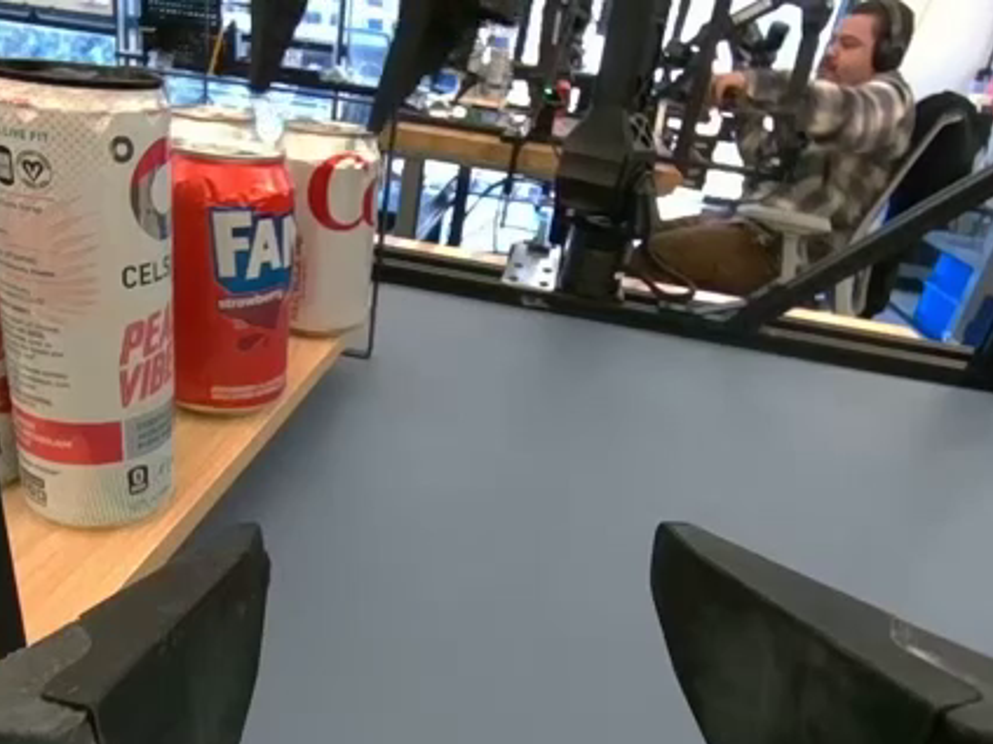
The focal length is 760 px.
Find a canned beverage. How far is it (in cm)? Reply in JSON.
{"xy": [233, 195], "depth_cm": 31.8}
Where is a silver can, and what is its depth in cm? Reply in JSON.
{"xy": [327, 149], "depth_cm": 43.5}
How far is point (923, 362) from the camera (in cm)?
73.6
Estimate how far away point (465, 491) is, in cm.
44.7
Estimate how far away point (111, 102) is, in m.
0.230
